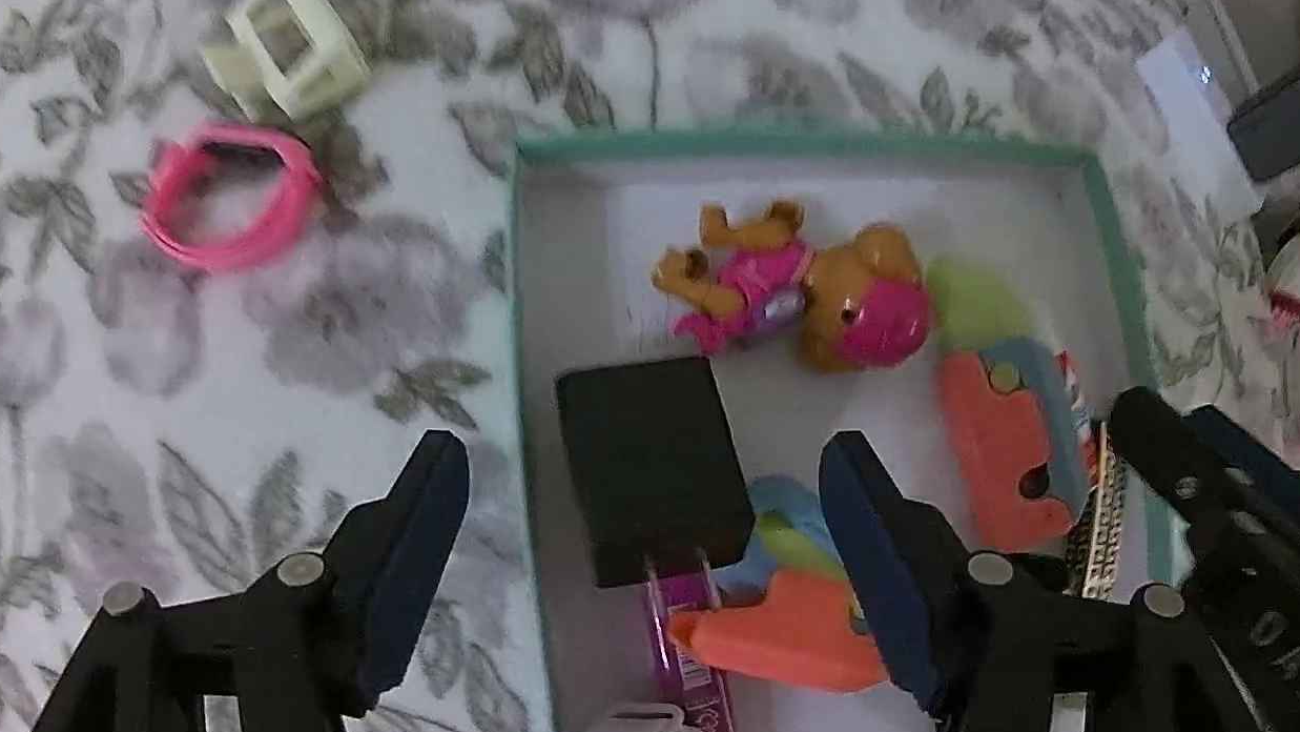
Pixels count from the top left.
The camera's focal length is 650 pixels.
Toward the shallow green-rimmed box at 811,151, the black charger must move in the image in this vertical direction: up.
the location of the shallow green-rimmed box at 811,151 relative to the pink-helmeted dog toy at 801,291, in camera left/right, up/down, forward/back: 1.0 centimetres to the right, 4.5 centimetres up and 2.4 centimetres forward
